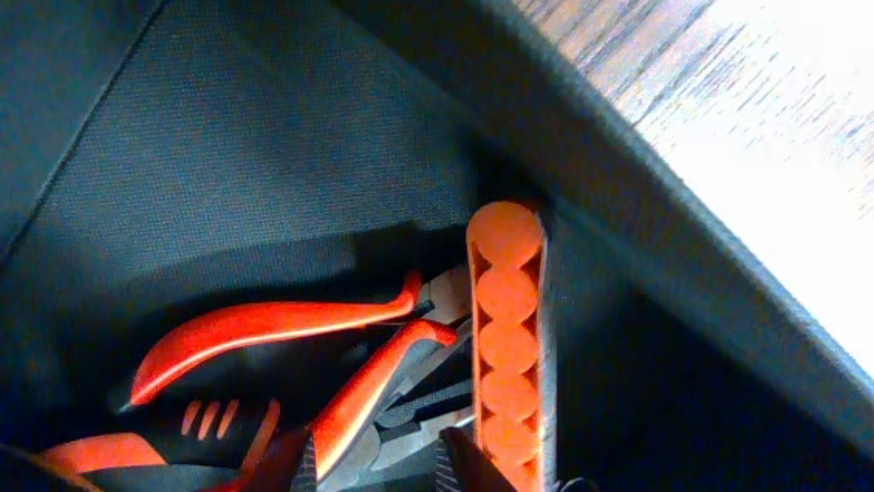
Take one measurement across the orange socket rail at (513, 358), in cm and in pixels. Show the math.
Physical size: about 1.5 cm
Opposite edges: (473, 358), (541, 358)
Size in pixels = 541 - 473 = 68 px
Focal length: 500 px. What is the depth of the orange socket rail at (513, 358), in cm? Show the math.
Depth = focal length * physical size / size in pixels = 500 * 1.5 / 68 = 11.0 cm
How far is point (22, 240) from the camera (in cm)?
11.8
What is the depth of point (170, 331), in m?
0.130
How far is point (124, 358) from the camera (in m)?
0.131
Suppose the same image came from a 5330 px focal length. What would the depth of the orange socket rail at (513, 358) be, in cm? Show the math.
Depth = focal length * physical size / size in pixels = 5330 * 1.5 / 68 = 117.6 cm
